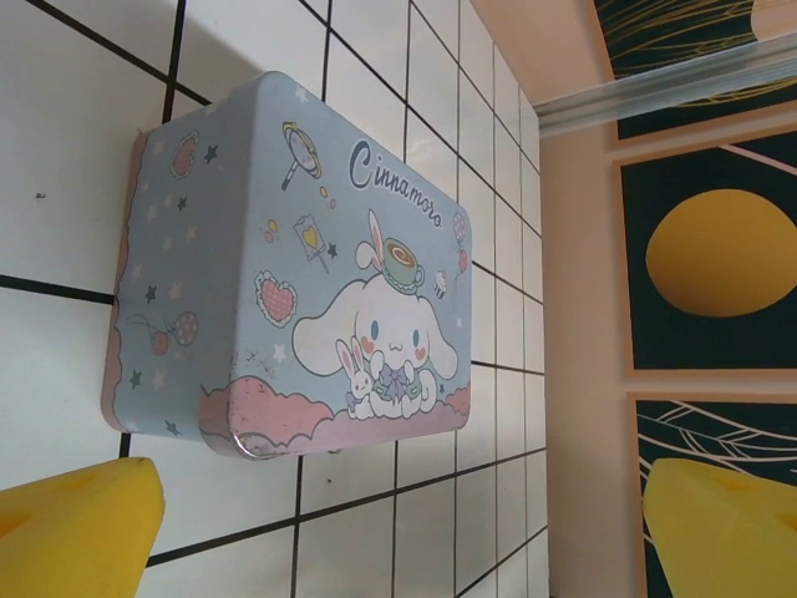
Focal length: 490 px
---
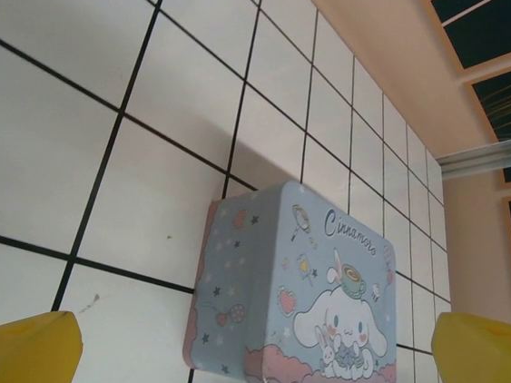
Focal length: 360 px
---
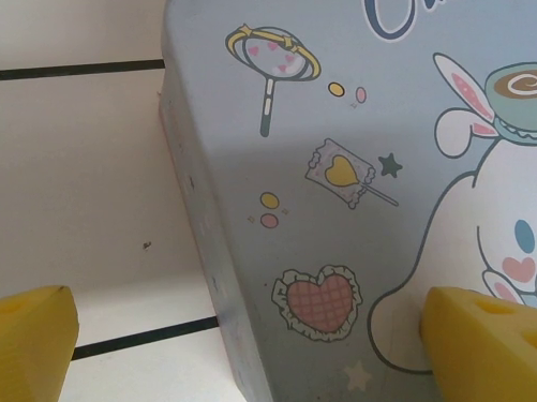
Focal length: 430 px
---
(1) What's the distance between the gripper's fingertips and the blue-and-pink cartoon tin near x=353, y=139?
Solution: 43mm
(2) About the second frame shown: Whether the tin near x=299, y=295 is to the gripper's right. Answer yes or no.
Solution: yes
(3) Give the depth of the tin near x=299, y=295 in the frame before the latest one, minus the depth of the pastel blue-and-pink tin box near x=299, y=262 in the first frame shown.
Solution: 53mm
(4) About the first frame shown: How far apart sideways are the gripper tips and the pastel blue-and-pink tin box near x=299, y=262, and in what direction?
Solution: 35mm to the left
